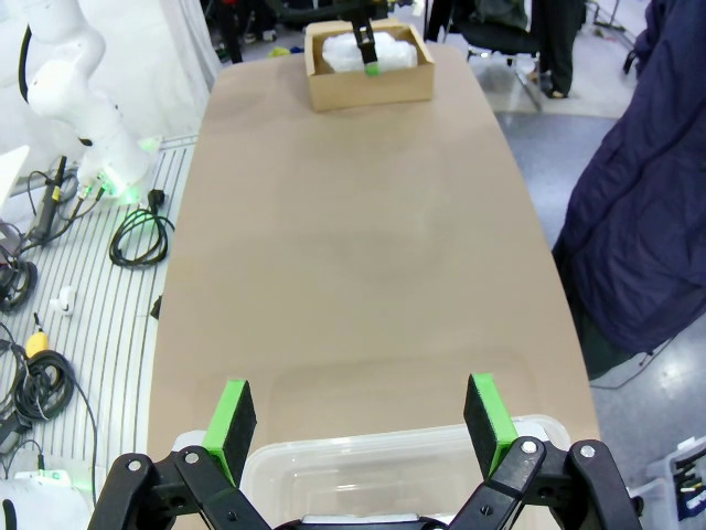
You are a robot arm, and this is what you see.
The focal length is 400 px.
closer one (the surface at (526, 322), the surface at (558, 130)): The surface at (526, 322).
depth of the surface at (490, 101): 2.14 metres.
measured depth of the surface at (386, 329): 0.52 metres.
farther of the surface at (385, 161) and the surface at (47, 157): The surface at (47, 157).
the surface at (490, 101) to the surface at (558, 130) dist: 0.44 metres.
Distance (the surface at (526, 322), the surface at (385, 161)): 0.36 metres.
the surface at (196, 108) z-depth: 1.91 metres.
